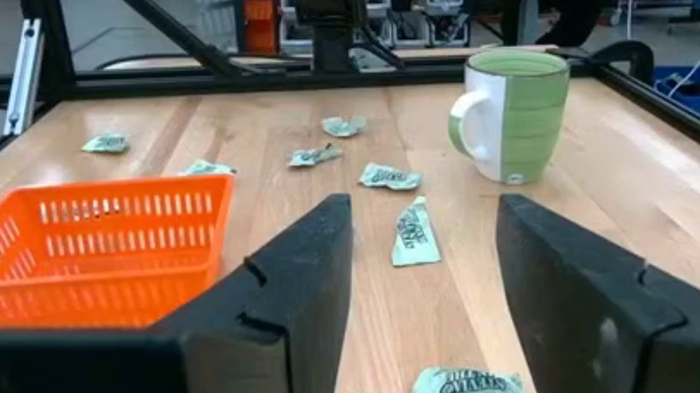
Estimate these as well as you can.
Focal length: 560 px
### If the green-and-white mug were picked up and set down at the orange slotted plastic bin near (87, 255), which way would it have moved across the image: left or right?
Left

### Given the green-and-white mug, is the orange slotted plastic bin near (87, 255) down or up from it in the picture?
Down

